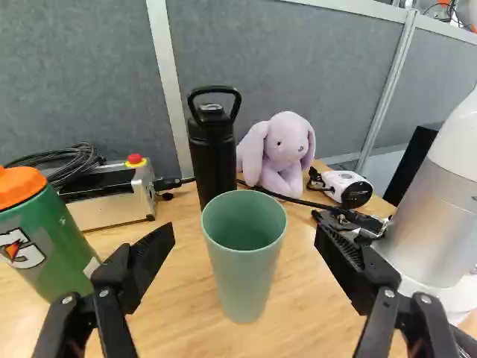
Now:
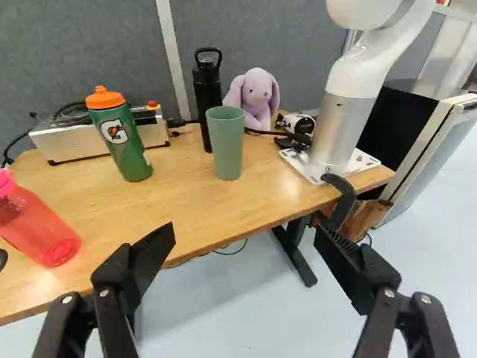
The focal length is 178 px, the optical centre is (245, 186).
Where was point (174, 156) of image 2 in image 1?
hidden
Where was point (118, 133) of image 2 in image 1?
[20, 254]
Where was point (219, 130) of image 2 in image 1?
[229, 263]
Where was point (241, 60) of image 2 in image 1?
[262, 100]
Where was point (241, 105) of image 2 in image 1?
[263, 161]
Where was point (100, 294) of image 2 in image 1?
on the gripper
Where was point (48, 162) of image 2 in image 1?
out of view
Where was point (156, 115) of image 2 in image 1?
[133, 181]
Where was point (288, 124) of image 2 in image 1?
[331, 189]
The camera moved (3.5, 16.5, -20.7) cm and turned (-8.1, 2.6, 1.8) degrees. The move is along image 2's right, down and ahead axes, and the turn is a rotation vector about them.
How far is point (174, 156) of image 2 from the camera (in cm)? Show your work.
Same point in image 1: hidden, so can't triangulate
Estimated depth ≈ 55.8 cm
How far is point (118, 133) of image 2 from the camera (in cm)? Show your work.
Same point in image 1: (20, 254)
Lens distortion: too large to triangulate
Estimated depth ≈ 38.0 cm
